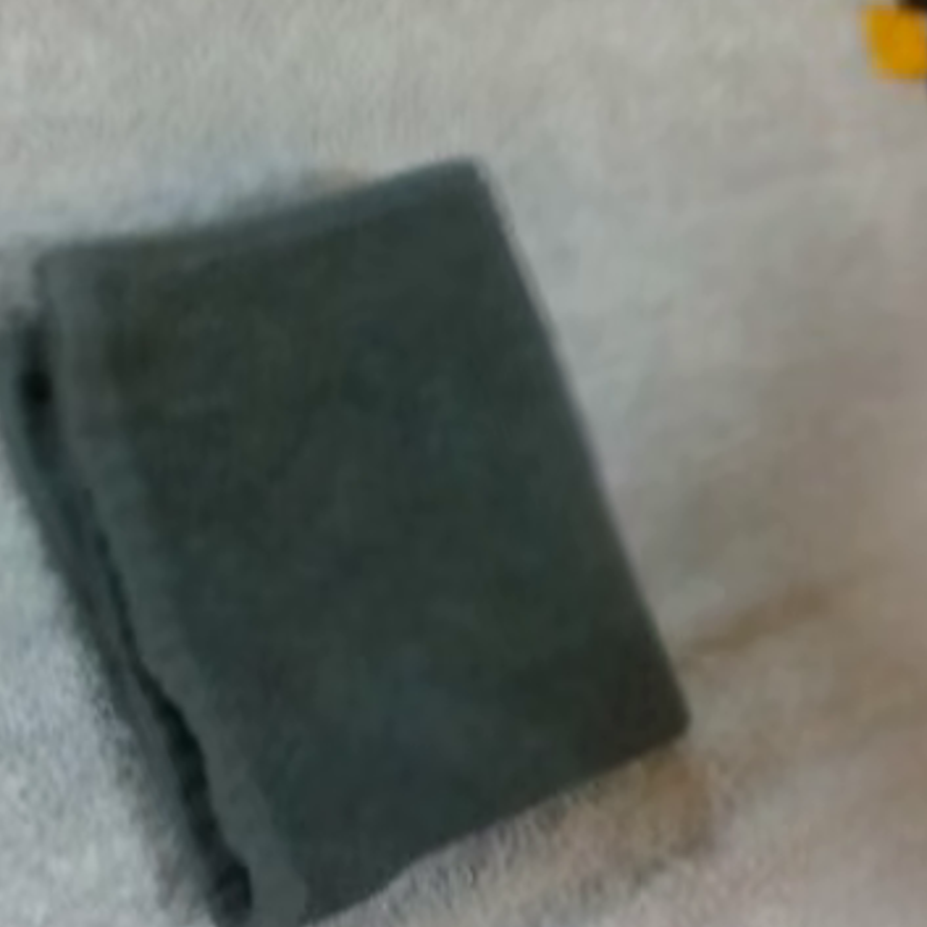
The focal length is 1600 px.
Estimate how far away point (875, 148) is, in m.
0.588
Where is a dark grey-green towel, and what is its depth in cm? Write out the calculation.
Pixel: (300, 455)
Edge pixels: (209, 229), (472, 831)
Apparent span = √((472 - 209)² + (831 - 229)²) = 657 px
True span ≈ 14.5 cm
Distance = focal length × true span / apparent span = 1600 × 14.5 / 657 = 35.3 cm
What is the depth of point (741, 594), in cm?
48.1
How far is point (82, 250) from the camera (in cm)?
32.5
